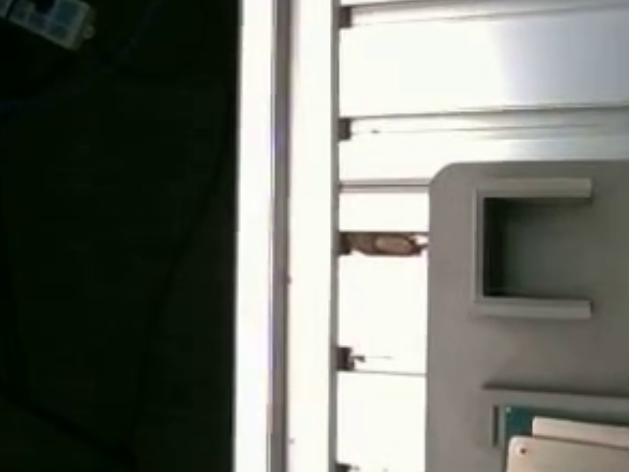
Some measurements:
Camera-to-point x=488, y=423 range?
26 cm

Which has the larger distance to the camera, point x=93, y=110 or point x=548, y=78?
Point x=93, y=110

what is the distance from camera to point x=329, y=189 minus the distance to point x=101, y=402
-86 cm

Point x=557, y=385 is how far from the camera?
25 cm

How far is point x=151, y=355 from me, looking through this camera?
112 cm

